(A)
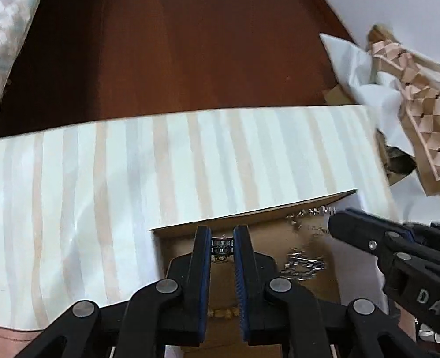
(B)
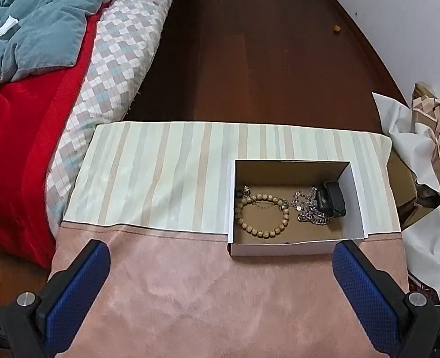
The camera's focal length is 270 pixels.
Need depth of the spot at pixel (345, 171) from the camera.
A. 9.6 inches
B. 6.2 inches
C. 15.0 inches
C
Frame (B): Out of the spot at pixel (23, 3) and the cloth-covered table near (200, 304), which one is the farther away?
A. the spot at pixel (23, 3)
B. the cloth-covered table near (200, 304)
A
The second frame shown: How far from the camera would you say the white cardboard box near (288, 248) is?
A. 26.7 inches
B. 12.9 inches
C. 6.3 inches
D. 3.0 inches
B
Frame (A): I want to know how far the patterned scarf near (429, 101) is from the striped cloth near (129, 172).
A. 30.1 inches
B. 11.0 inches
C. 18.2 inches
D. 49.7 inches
A
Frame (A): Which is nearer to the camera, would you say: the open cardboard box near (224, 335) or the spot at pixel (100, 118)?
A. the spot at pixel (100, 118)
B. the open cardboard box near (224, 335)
B
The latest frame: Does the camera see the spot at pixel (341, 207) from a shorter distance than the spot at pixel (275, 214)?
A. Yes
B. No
A
